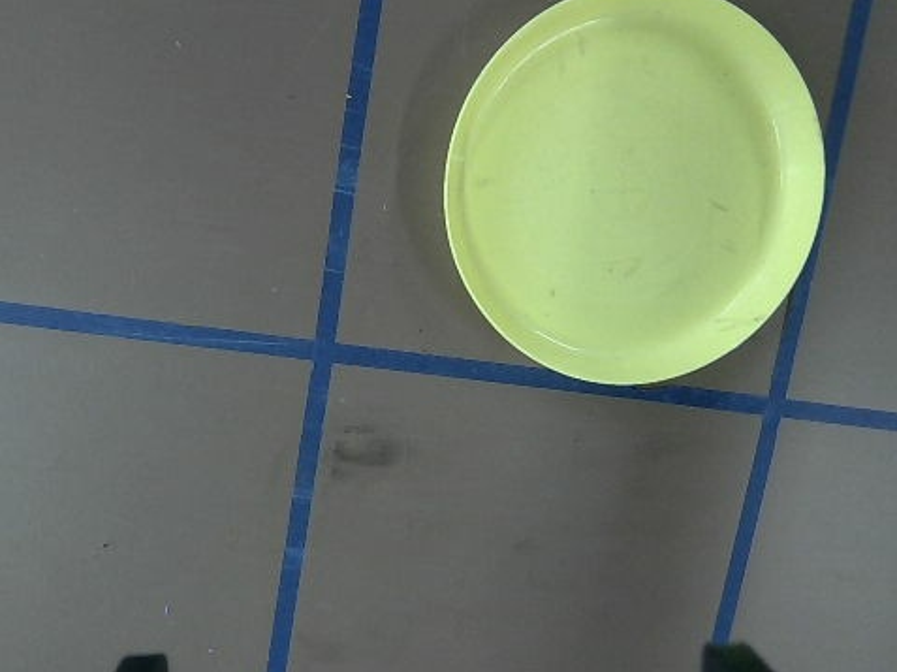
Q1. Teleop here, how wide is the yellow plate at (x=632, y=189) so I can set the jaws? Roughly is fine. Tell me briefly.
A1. Maybe 18 cm.

